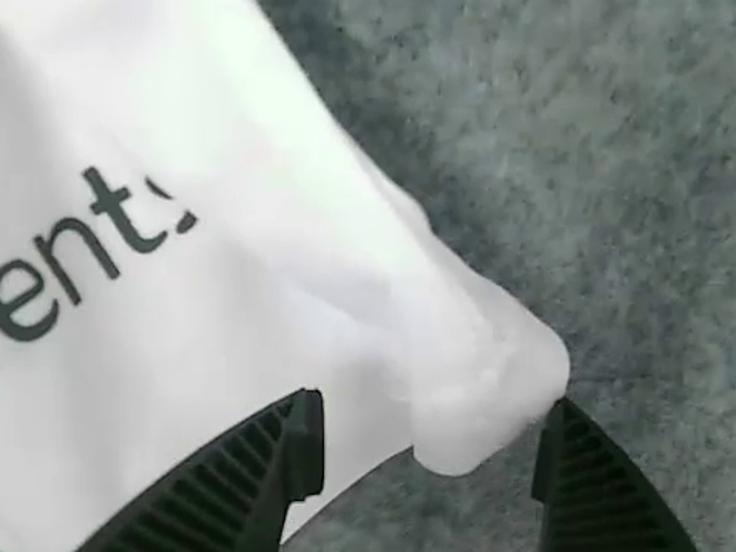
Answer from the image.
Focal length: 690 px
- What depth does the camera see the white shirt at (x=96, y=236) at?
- ~5.2in
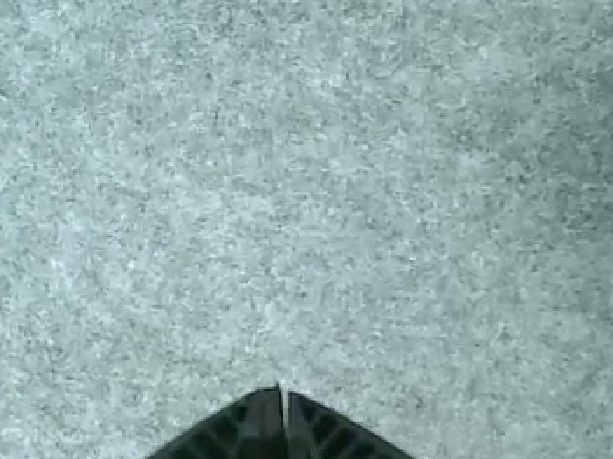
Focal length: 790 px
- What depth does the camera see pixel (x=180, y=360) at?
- ~10.4in
